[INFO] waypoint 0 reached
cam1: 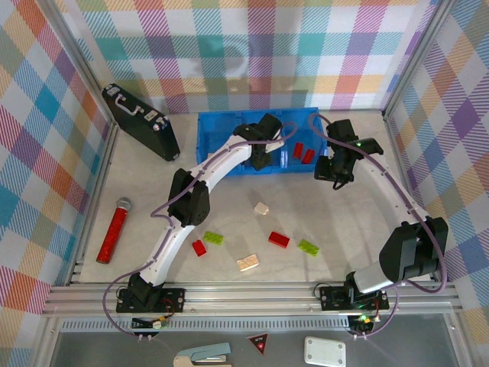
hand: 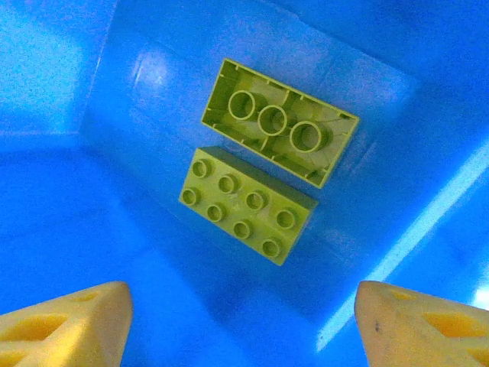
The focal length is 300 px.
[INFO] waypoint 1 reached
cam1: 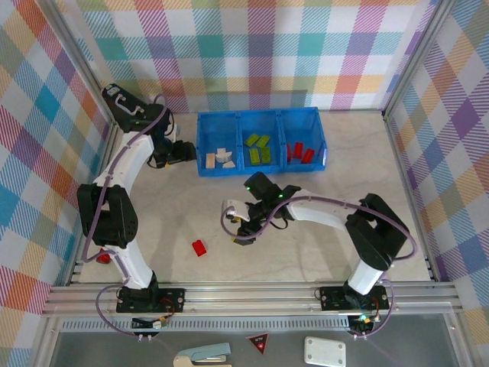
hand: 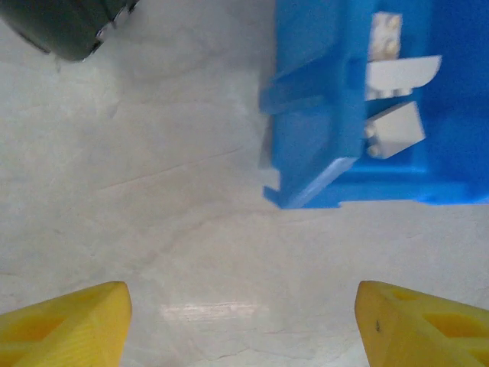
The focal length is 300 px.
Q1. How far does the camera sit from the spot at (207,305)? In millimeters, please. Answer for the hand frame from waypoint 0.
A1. ~138mm

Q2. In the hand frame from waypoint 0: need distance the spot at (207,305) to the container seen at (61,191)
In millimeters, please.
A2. ~99mm

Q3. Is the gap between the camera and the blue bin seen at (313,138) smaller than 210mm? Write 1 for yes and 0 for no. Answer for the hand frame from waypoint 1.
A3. 1

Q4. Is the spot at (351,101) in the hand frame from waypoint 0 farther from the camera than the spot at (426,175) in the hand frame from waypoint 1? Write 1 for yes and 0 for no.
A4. 0

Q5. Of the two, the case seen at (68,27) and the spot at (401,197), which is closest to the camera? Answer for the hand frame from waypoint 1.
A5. the case seen at (68,27)

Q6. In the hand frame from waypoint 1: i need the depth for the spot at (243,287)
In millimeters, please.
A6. ~239mm

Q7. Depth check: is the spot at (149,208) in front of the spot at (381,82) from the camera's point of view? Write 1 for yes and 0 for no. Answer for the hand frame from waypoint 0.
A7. 0

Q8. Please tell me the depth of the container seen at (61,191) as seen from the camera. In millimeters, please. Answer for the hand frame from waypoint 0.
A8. ~161mm

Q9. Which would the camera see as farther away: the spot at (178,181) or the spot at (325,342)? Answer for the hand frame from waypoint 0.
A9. the spot at (178,181)

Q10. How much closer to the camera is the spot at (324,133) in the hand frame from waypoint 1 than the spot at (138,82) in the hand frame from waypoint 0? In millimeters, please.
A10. 57mm

